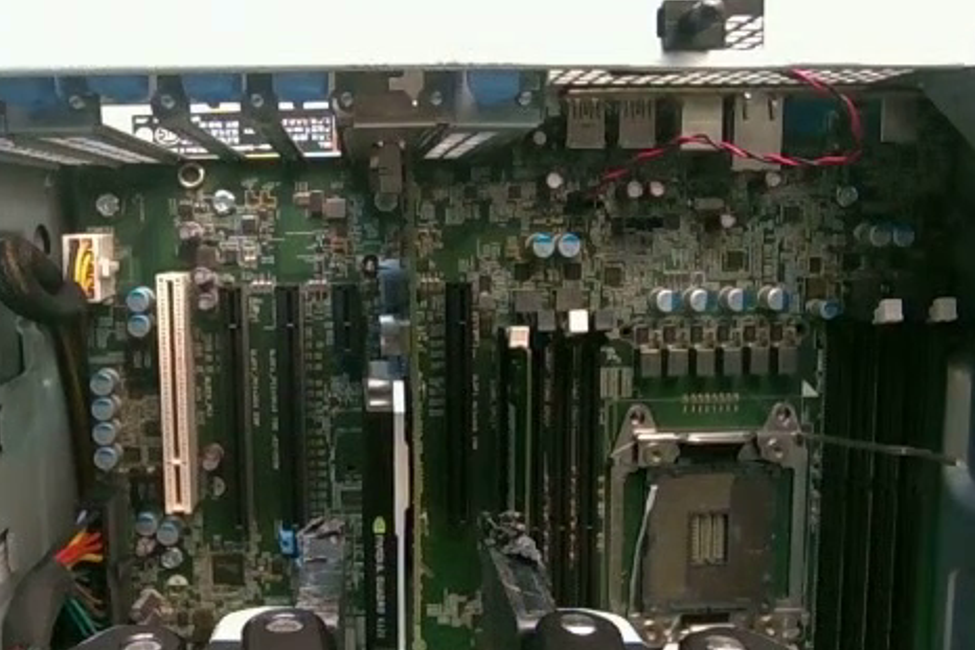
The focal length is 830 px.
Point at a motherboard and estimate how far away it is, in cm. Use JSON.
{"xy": [390, 362], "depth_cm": 25.0}
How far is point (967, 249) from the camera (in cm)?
29.6
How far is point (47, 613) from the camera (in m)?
0.24
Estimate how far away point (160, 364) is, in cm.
29.0
